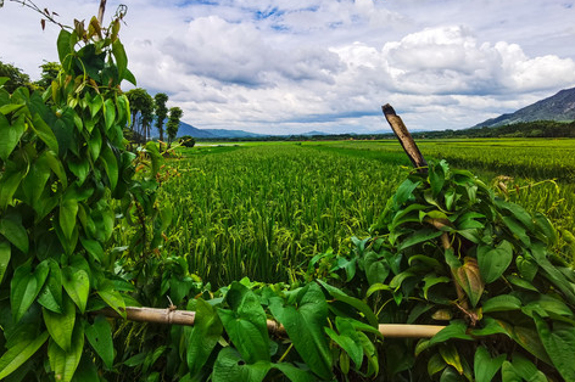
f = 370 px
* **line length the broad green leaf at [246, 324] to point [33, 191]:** 615 mm.
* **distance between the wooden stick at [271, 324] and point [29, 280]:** 619 mm.
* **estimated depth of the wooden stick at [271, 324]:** 1012 mm.
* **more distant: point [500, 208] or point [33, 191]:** Point [500, 208].
